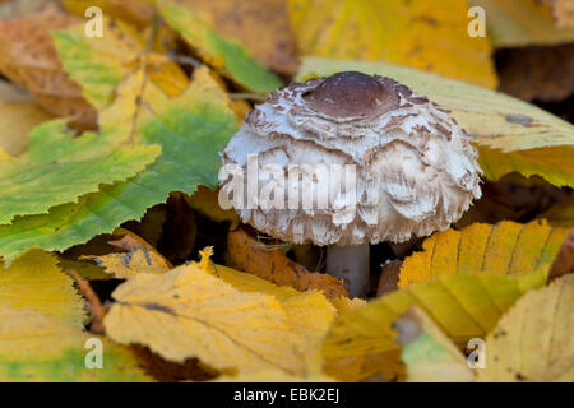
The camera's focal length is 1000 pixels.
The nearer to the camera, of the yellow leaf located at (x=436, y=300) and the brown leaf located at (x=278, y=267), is the yellow leaf.
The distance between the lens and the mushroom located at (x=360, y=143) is 30 cm.
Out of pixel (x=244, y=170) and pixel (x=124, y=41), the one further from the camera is pixel (x=124, y=41).
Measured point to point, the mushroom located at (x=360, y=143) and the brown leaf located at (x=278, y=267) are 5 cm apart.
